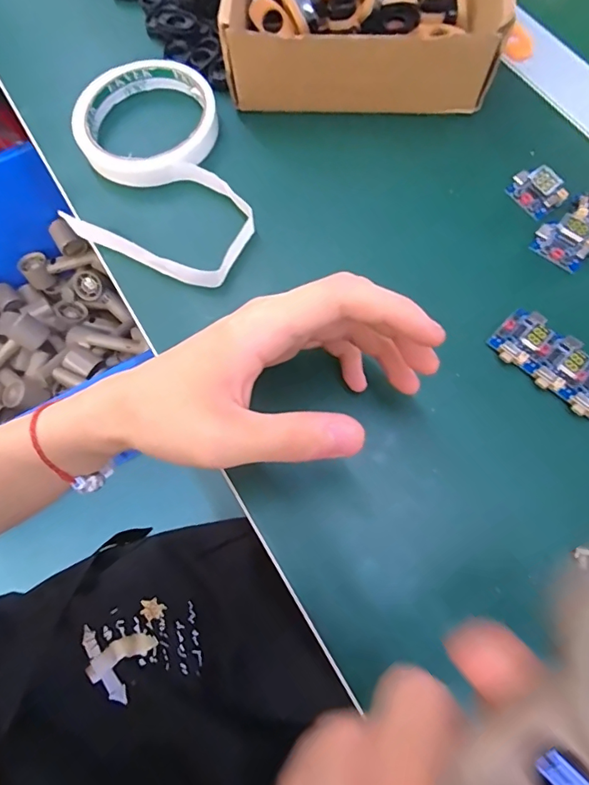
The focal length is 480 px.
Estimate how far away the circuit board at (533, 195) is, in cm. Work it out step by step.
Opposite edges: (519, 172), (556, 208)
Physical span ≈ 3.1 cm
Span in the image = √((556 − 519)² + (208 − 172)²) = 52 px
Distance from the camera = focal length × physical span ÷ span in the image = 480 × 3.1 ÷ 52 = 28.6 cm
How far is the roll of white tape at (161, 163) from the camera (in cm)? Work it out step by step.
Opposite edges: (162, 59), (163, 275)
Physical span ≈ 13.7 cm
Span in the image = √((163 − 162)² + (275 − 59)²) = 216 px
Distance from the camera = focal length × physical span ÷ span in the image = 480 × 13.7 ÷ 216 = 30.4 cm
